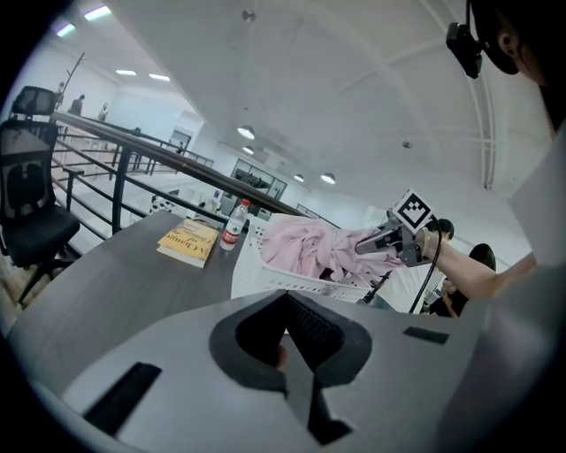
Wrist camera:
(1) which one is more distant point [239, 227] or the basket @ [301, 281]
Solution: Point [239, 227]
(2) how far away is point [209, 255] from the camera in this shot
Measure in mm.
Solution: 453 mm
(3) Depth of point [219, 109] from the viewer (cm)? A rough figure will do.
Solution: 295 cm
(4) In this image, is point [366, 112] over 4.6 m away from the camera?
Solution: No
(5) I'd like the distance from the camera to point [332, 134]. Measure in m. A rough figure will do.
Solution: 3.29 m
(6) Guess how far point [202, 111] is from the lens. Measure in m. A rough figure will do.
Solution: 2.75 m
